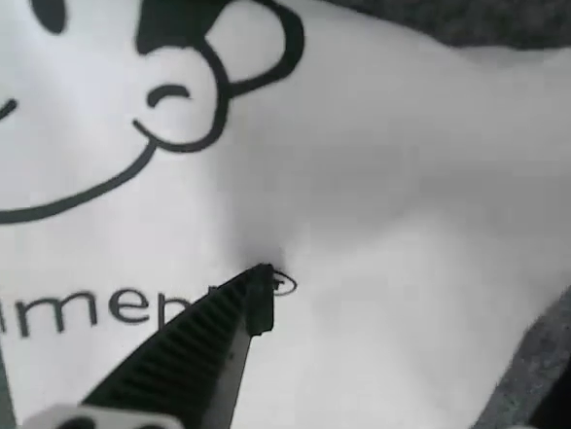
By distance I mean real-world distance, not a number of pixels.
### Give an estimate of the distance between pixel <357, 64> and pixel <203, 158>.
The actual distance between pixel <357, 64> and pixel <203, 158> is close to 2 inches.

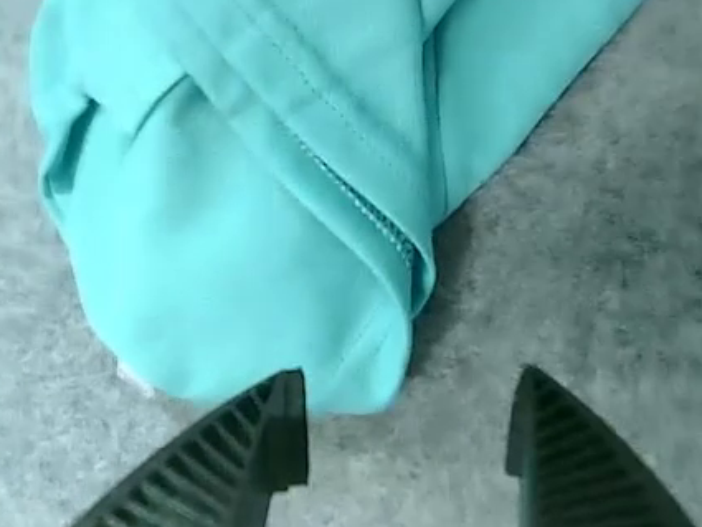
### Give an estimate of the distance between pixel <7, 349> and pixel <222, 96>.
The actual distance between pixel <7, 349> and pixel <222, 96> is close to 5 inches.

